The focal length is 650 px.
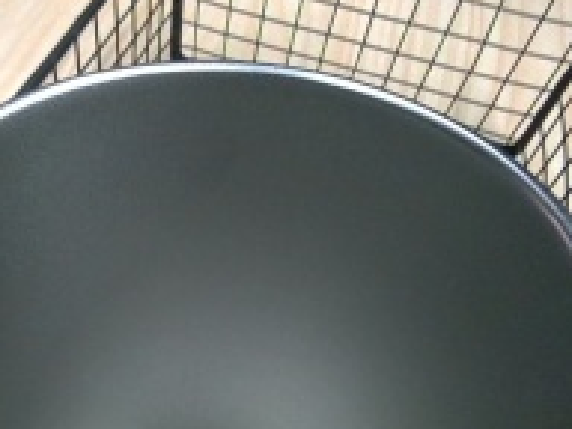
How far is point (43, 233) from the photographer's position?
93mm

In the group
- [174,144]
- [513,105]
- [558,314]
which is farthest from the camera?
[513,105]

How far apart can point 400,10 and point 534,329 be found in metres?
0.28

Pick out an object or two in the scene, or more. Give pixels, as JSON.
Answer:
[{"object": "cup", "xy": [233, 320]}, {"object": "basket", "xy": [558, 64]}]

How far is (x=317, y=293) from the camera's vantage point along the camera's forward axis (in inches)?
4.46

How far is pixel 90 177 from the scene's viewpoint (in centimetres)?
9.6

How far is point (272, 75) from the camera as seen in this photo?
0.317ft

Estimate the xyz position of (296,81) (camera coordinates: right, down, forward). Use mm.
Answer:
(1, -19, 97)

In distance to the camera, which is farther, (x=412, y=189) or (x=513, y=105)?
(x=513, y=105)

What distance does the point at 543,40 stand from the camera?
1.107ft

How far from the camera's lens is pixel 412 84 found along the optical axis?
0.30 metres

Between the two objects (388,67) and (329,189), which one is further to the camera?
(388,67)

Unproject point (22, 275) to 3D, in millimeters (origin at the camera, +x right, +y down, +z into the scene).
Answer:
(-40, 9, 92)

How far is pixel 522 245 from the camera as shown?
0.281ft

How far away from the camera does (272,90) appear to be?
0.10 m

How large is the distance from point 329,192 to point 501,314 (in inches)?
1.19

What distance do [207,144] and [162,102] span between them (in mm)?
10

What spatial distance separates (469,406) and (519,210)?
2.7 centimetres
